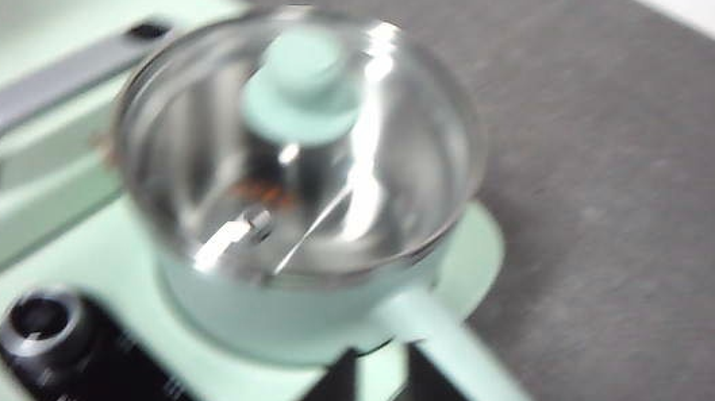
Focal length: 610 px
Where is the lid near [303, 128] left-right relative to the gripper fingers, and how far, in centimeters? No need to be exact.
Looks like 3 centimeters to the left.
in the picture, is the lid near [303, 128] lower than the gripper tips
No.
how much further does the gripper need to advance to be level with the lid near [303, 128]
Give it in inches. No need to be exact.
Close to 5 inches.
